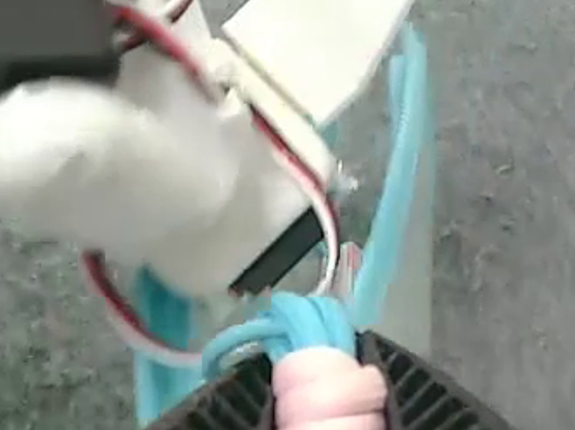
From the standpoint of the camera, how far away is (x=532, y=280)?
1.220 ft

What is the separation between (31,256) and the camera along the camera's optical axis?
32.4cm

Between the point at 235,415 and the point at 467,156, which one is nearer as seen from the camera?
the point at 235,415

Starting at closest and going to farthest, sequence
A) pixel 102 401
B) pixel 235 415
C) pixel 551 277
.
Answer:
pixel 235 415 < pixel 102 401 < pixel 551 277

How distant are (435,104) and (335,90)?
218mm

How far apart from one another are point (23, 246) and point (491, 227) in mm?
210

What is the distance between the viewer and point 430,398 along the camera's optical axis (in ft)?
0.368

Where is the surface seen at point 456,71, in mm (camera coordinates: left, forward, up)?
(-90, 408, 77)

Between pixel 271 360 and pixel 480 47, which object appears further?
pixel 480 47

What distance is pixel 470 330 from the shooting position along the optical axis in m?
0.355

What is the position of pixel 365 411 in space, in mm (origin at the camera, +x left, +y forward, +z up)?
(-11, 113, -29)

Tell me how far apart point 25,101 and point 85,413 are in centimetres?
20.5

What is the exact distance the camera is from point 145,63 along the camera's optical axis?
15.4 cm

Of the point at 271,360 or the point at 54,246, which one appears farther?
the point at 54,246

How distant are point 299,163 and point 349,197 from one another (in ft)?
0.602

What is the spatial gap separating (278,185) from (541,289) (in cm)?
23.2

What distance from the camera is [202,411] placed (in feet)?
0.353

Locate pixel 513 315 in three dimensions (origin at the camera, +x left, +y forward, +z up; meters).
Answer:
(-0.108, 0.363, -0.048)

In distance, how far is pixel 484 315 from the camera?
359mm

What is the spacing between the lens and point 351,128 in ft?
1.246

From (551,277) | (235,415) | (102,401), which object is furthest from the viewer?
(551,277)

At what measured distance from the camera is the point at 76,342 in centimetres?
31.6

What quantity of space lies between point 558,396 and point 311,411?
0.278 meters
